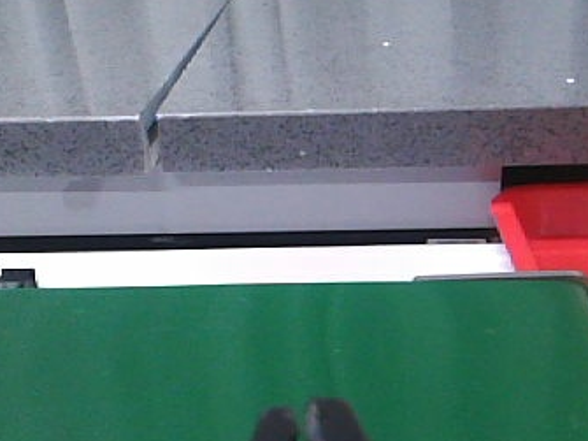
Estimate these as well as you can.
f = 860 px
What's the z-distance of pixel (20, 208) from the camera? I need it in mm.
The depth is 575 millimetres.
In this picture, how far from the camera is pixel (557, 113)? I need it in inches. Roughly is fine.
Around 20 inches.
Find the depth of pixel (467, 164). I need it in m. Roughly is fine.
It's 0.53 metres away.
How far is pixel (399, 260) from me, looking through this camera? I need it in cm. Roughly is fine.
Roughly 54 centimetres.
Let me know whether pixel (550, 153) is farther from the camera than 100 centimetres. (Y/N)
N.
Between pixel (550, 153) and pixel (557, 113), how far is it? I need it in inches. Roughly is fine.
About 1 inch apart.
